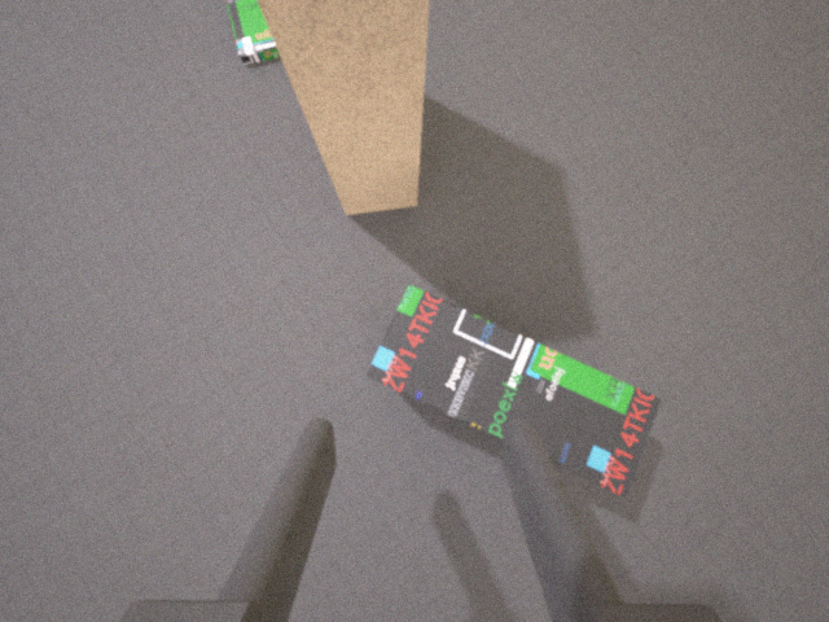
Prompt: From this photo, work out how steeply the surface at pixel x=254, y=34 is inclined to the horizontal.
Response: 0°

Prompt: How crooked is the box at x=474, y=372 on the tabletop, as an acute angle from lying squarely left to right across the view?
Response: 25°

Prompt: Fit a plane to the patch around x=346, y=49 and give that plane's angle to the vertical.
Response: 0°

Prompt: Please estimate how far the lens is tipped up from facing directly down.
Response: 8°

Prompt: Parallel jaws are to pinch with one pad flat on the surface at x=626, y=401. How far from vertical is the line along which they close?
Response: 0°

